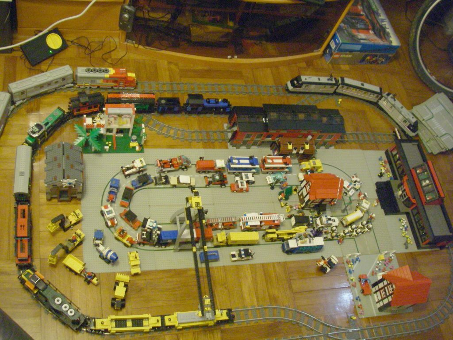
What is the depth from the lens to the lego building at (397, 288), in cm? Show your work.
Opposite edges: (372, 294), (430, 280)
Physical size parallel to the image plane ≈ 23.4 cm
Size in pixels = √((430 - 372)² + (294 - 280)²) = 60 px
Focal length ≈ 500 px
Depth = focal length × physical size / size in pixels = 500 × 23.4 / 60 = 195.0 cm
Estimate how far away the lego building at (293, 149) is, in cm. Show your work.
Opposite edges: (270, 148), (316, 149)
Physical size parallel to the image plane ≈ 19.9 cm
Size in pixels = √((316 - 270)² + (149 - 148)²) = 46 px
Depth = focal length × physical size / size in pixels = 500 × 19.9 / 46 = 216.3 cm
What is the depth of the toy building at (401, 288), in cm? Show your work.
Opposite edges: (372, 294), (430, 280)
Physical size parallel to the image plane ≈ 23.5 cm
Size in pixels = √((430 - 372)² + (294 - 280)²) = 60 px
Depth = focal length × physical size / size in pixels = 500 × 23.5 / 60 = 195.8 cm
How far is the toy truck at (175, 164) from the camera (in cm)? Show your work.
Opposite edges: (155, 165), (190, 162)
Physical size parallel to the image plane ≈ 14.3 cm
Size in pixels = √((190 - 155)² + (165 - 162)²) = 35 px
Depth = focal length × physical size / size in pixels = 500 × 14.3 / 35 = 204.3 cm
